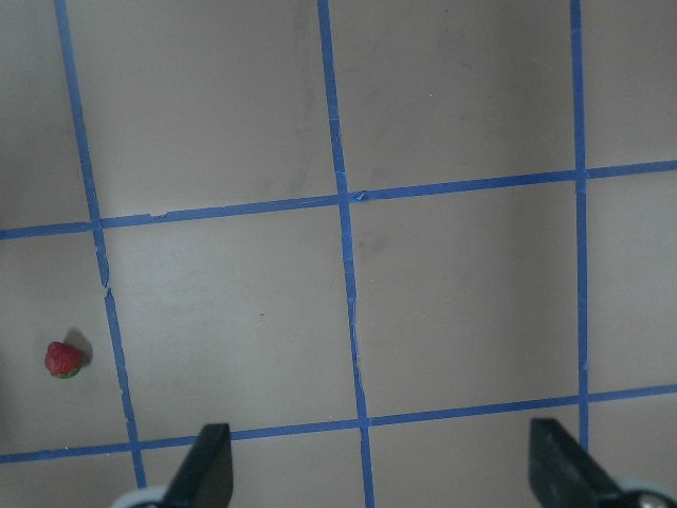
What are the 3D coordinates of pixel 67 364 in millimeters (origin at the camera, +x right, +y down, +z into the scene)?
(-266, 106, 478)

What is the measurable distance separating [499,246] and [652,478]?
323 millimetres

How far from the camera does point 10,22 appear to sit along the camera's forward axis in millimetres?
448

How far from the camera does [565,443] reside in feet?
0.417

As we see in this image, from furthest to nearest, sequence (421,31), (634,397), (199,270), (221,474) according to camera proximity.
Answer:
1. (634,397)
2. (199,270)
3. (421,31)
4. (221,474)

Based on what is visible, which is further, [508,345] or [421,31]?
[508,345]

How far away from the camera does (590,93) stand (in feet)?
1.545

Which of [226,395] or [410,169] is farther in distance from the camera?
[226,395]

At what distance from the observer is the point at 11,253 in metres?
0.483

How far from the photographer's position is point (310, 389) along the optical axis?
0.517m

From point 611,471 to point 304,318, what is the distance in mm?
382

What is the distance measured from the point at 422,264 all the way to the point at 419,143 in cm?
11.9

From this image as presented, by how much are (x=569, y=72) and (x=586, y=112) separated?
1.65 inches

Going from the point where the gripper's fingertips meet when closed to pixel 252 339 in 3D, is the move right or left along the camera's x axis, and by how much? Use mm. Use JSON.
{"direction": "left", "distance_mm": 103}

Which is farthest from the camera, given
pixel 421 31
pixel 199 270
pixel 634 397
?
pixel 634 397

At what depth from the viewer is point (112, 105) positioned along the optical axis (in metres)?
0.463

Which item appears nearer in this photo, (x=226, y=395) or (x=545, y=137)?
(x=545, y=137)

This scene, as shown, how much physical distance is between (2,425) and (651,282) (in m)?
0.693

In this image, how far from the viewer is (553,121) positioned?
0.475 meters

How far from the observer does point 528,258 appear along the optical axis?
19.59 inches

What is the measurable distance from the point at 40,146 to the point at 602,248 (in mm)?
560

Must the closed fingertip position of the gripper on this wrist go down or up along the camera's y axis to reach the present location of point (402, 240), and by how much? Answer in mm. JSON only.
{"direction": "up", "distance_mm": 72}

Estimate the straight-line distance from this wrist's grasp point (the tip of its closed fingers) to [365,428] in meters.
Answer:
0.387

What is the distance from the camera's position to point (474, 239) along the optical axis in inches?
19.41

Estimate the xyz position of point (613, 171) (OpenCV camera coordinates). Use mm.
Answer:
(269, -82, 484)

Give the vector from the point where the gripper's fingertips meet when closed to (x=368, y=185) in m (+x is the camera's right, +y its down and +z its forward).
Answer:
(0.016, -0.126, 0.321)

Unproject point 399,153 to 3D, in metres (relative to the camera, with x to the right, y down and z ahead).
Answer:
(0.057, -0.098, 0.477)
